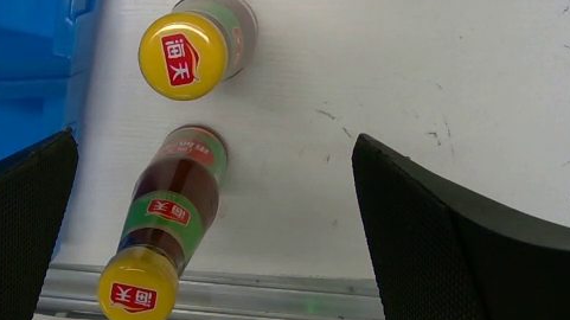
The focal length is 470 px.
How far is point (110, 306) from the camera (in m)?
0.193
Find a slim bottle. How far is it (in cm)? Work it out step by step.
Position in the image: (175, 197)
Endpoints: (128, 214), (199, 241)
Size in pixels = sqrt((199 - 128)^2 + (241 - 214)^2) = 76 px
True size: about 3.9 cm
Distance = focal length * true size / size in pixels = 470 * 3.9 / 76 = 24.1 cm
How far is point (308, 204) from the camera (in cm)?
38.1
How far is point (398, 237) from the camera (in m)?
0.109
